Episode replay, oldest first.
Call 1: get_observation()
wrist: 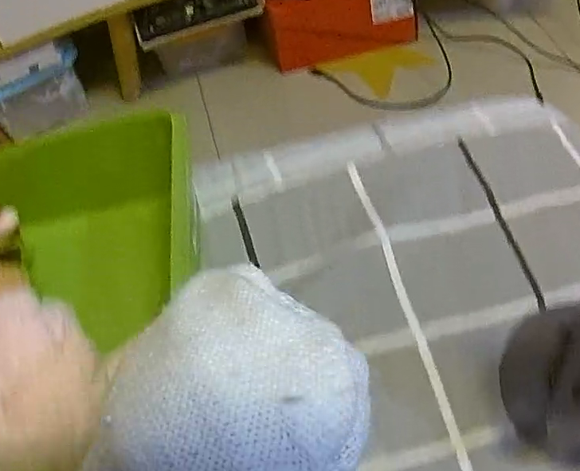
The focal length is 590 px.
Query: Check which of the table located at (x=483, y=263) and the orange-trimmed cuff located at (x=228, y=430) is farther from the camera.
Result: the table
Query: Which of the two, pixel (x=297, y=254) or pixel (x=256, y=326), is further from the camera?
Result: pixel (x=297, y=254)
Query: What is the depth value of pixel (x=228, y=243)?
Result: approx. 13.2in
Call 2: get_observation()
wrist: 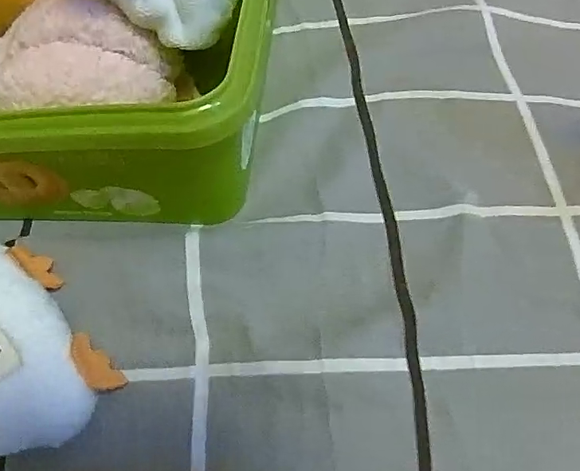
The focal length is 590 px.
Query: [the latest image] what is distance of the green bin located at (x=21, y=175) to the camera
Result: approx. 7.7in
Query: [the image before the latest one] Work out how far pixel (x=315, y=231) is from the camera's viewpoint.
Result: approx. 13.1in
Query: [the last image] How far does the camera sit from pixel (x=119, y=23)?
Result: approx. 7.2in
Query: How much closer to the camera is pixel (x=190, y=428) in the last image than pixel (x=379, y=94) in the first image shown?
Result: 26.9in
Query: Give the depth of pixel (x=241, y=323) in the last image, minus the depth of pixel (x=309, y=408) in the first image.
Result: 3.8in
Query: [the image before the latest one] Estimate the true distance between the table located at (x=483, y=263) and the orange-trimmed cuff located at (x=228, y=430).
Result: approx. 9.6in
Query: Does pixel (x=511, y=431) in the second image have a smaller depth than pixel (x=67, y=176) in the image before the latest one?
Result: yes
